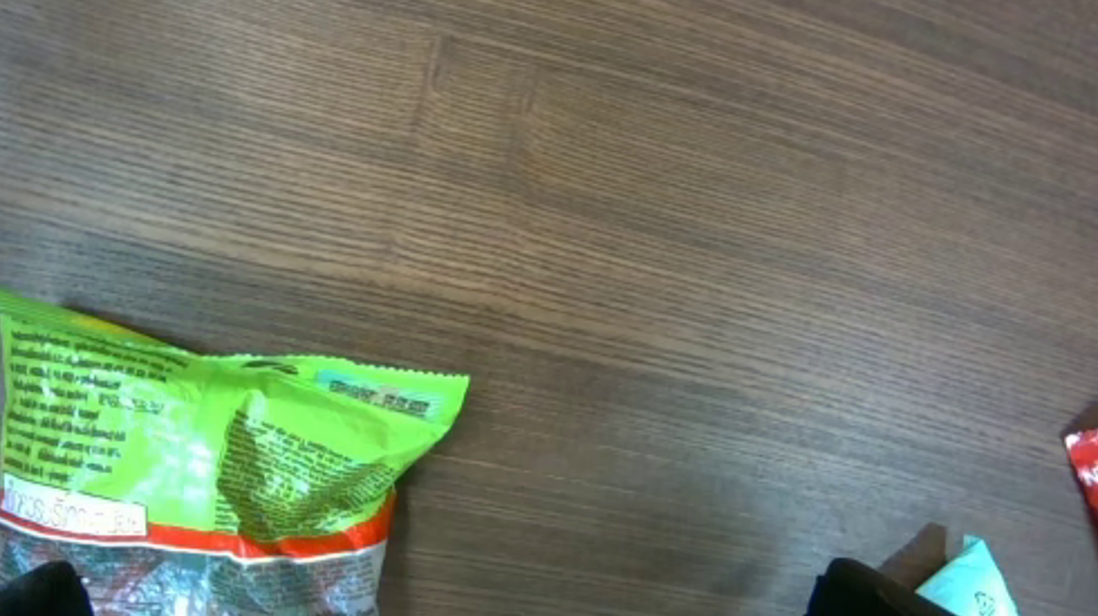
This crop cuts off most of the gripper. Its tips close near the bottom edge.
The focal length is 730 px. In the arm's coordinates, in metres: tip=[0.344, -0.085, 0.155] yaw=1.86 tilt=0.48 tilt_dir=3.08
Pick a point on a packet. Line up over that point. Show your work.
Packet: at (200, 469)
Spot straight below the gripper: (375, 447)
Gap right in the image ≈ -0.051 m
Gap up in the image ≈ -0.004 m
Image right, in the arm's axes = (cos(yaw), sin(yaw)) = (cos(1.86), sin(1.86)) = (-0.285, 0.958)
Image up, in the arm's axes = (-sin(yaw), cos(yaw)) = (-0.958, -0.285)
Move = gap right × image right + gap up × image up = -0.051 × (-0.285, 0.958) + (-0.004) × (-0.958, -0.285) = (0.018, -0.048) m
Target = tip + move = (0.344, -0.085) + (0.018, -0.048) = (0.362, -0.133) m
Distance to move = √(0.018² + (-0.048)²) = 0.051 m
Already lined up (within 0.02 m)? 0.051 ≥ 0.02, so no
